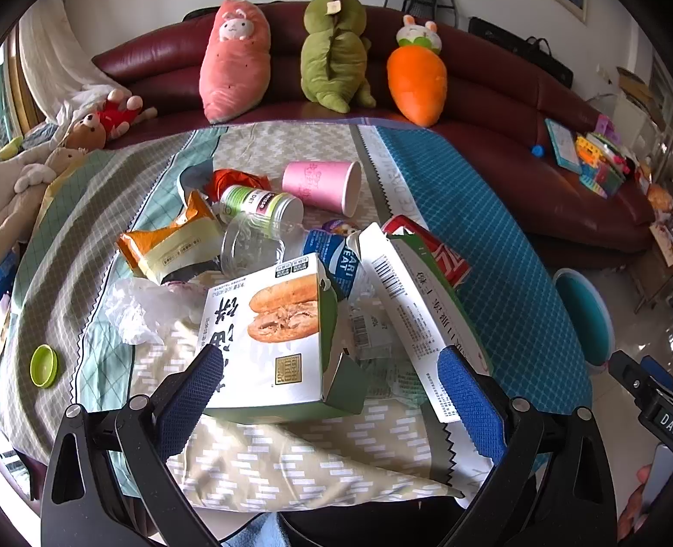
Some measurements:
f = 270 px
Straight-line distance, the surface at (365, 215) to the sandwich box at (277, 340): 0.226 metres.
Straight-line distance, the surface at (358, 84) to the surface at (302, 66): 0.192 metres.
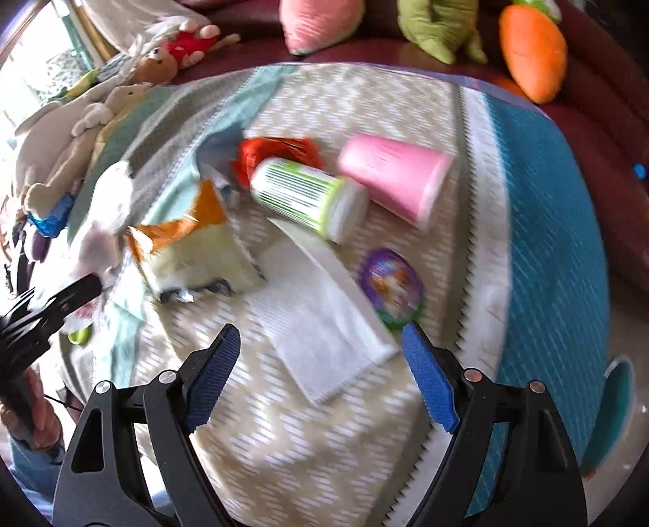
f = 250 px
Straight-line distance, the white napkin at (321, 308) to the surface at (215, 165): 0.172 metres.
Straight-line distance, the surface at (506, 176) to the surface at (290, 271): 0.269 metres.
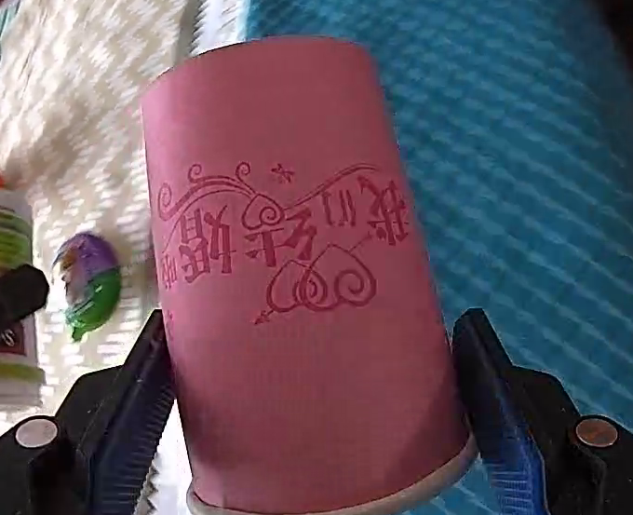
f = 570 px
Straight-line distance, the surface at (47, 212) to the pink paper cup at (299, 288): 0.353 metres.
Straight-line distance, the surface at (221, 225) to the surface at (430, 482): 0.057 metres.
